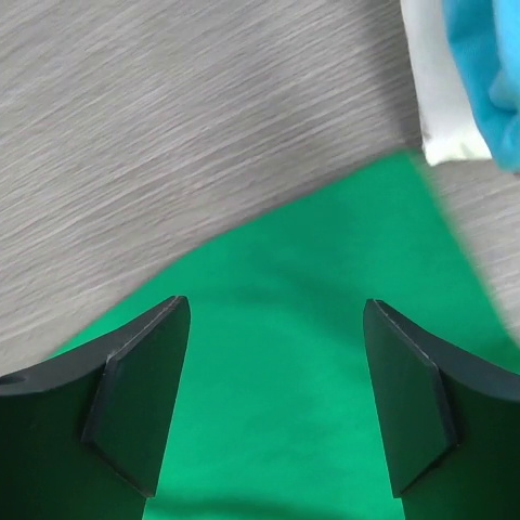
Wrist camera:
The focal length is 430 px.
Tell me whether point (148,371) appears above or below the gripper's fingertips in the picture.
below
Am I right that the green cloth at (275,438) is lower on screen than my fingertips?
yes
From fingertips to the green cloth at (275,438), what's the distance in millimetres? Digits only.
133
